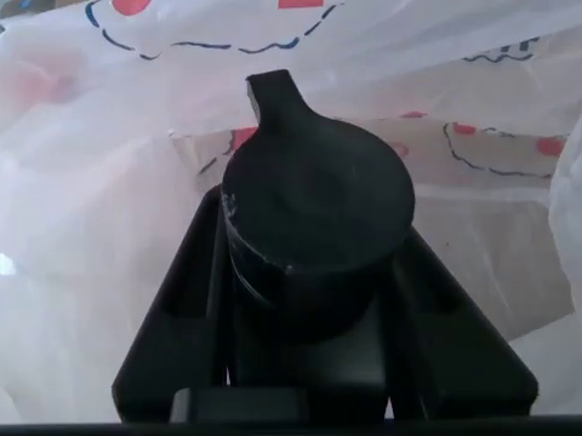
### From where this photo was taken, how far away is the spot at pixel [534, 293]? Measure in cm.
Roughly 18.4 centimetres.

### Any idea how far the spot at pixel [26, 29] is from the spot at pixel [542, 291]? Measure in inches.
Around 8.4 inches, point to point.

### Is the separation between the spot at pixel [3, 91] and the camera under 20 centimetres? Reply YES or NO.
YES.

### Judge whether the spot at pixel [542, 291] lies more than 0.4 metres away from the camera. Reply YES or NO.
NO.

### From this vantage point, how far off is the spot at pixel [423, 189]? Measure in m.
Roughly 0.231 metres from the viewpoint.

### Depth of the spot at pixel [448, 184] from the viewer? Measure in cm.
Somewhere near 23.1 centimetres.

